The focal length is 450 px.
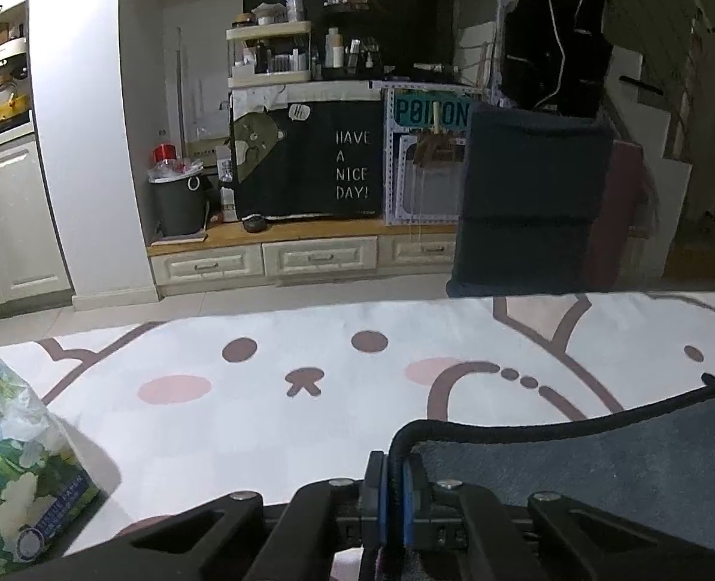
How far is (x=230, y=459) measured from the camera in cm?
21.4

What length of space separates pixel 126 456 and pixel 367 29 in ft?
6.16

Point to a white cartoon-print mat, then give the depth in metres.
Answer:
(254, 412), 0.245 metres

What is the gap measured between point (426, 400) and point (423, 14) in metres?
2.11

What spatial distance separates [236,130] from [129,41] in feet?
2.08

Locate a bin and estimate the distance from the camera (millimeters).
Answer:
[179, 203], 1782 millimeters

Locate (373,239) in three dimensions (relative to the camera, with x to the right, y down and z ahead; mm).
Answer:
(65, -214, 1882)

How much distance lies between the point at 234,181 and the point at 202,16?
2.885 ft

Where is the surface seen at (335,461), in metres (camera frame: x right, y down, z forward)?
(-0.012, 0.085, 0.213)

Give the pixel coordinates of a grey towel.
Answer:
[637,460]

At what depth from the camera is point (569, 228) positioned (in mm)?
1016

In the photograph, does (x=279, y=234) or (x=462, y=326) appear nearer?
(x=462, y=326)

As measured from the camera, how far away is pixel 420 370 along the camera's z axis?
0.27m

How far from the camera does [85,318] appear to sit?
1774mm

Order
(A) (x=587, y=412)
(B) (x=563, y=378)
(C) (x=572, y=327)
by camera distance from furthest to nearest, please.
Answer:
(C) (x=572, y=327), (B) (x=563, y=378), (A) (x=587, y=412)

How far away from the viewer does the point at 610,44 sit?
1459mm

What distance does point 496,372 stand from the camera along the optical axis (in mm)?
272

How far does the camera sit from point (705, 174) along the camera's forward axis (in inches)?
84.24

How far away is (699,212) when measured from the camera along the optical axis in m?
2.27

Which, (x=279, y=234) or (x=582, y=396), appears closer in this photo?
(x=582, y=396)

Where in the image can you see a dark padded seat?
(535,197)
